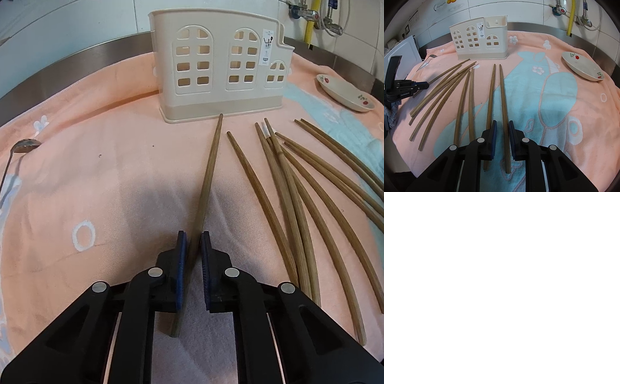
**Question:** Tell me how far into the scene the surface at (528, 114) sits, measured from the camera.
**Answer:** around 5.4in

**Question:** Check which of the surface at (472, 80) and the surface at (460, 123) is farther from the camera.
**Answer:** the surface at (472, 80)

**Question:** Depth difference? the surface at (528, 49) vs. the surface at (565, 79).
**Answer:** around 5.0in

